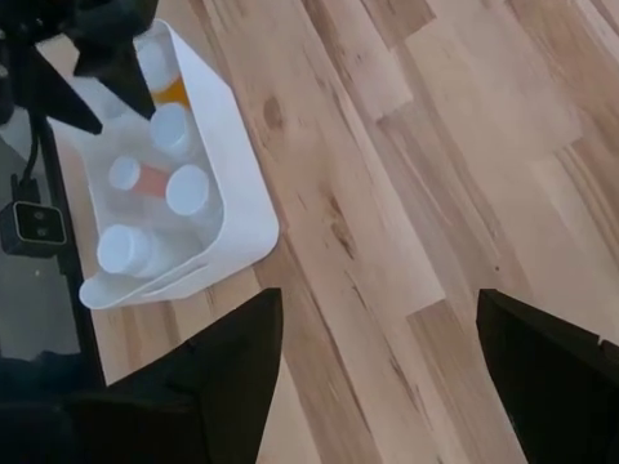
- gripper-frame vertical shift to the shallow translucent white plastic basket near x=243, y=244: Down by 54mm.
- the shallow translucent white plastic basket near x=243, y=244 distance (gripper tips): 201mm.
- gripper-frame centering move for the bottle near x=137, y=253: Left by 160mm, then down by 62mm.
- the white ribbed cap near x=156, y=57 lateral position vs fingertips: Left by 158mm.
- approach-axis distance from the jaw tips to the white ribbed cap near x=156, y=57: 254mm.
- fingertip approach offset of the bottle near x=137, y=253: 178mm.
